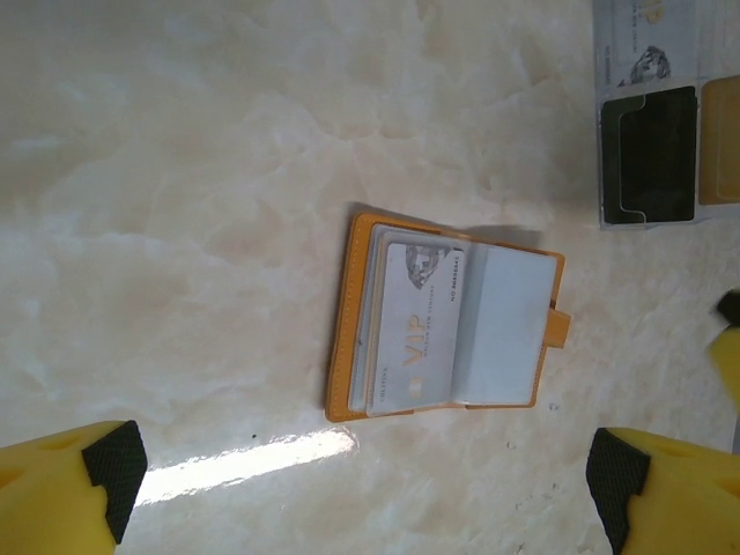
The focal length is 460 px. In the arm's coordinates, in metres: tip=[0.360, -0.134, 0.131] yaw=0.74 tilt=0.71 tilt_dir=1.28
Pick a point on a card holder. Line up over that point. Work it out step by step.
Card holder: pixel (445, 319)
Spot straight below the gripper: (197, 336)
Error right in the image ~ 0.130 m
Error up in the image ~ -0.005 m (measured parallel to the ground, though from here the point appears above the landing spot)
Image right, in the arm's axes = (cos(yaw), sin(yaw)) = (cos(0.74), sin(0.74)) = (0.738, 0.674)
Image up, in the arm's axes = (-sin(yaw), cos(yaw)) = (-0.674, 0.738)
Move = error right * image right + error up * image up = 0.130 * (0.738, 0.674) + (-0.005) * (-0.674, 0.738) = (0.099, 0.084) m
Goal = tip + move = (0.360, -0.134) + (0.099, 0.084) = (0.459, -0.050) m
Length of the move = sqrt(0.099**2 + 0.084**2) = 0.130 m
Already lined up (within 0.02 m)? 0.130 >= 0.02, so no
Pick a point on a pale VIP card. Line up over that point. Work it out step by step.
Pale VIP card: pixel (422, 324)
Spot straight below the gripper: (197, 336)
Error right in the image ~ 0.114 m
Error up in the image ~ -0.005 m (measured parallel to the ground, though from here the point appears above the landing spot)
Image right, in the arm's axes = (cos(yaw), sin(yaw)) = (cos(0.74), sin(0.74)) = (0.738, 0.674)
Image up, in the arm's axes = (-sin(yaw), cos(yaw)) = (-0.674, 0.738)
Move = error right * image right + error up * image up = 0.114 * (0.738, 0.674) + (-0.005) * (-0.674, 0.738) = (0.088, 0.073) m
Goal = tip + move = (0.360, -0.134) + (0.088, 0.073) = (0.448, -0.061) m
Length of the move = sqrt(0.088**2 + 0.073**2) = 0.114 m
Already lined up (within 0.02 m)? 0.114 >= 0.02, so no
